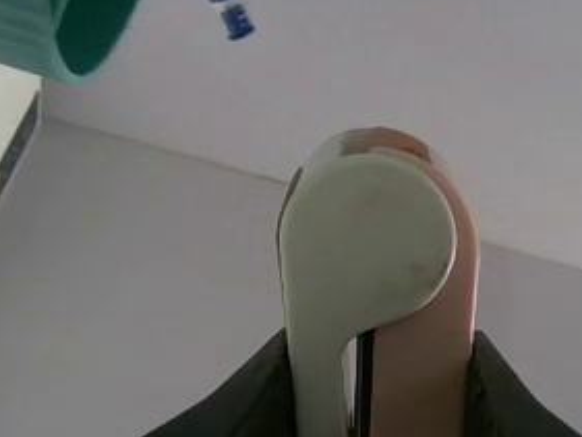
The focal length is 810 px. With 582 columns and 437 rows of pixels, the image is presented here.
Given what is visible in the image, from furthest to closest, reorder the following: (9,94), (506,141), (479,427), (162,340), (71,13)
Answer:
(506,141) > (162,340) > (9,94) > (71,13) > (479,427)

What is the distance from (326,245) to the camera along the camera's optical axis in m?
0.117

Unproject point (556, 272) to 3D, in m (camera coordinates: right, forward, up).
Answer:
(0.231, 0.684, -0.047)

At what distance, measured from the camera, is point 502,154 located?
0.607m

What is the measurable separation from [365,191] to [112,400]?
436 millimetres

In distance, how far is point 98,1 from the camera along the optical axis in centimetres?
20.7

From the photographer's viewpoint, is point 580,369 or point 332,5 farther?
point 580,369

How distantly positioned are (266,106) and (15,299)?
0.215 metres

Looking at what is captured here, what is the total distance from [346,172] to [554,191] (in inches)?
21.72

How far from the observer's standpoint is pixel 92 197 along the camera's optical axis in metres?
0.609

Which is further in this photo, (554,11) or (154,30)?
(154,30)

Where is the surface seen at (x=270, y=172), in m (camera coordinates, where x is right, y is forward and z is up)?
(-0.015, 0.660, 0.036)

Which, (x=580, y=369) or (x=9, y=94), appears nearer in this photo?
(x=9, y=94)

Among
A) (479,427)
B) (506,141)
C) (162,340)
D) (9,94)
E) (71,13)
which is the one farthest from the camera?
(506,141)

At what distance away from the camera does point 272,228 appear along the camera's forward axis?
63.1 cm

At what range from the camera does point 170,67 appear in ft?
1.947

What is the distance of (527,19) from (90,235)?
33.1cm

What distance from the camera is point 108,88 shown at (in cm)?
61.8

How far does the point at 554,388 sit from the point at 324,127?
0.882ft

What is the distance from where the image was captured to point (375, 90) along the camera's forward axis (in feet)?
1.903

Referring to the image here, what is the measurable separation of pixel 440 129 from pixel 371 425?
1.608 feet

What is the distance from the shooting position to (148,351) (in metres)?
0.544

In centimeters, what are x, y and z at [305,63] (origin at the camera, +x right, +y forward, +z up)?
(1.2, 57.3, 10.7)
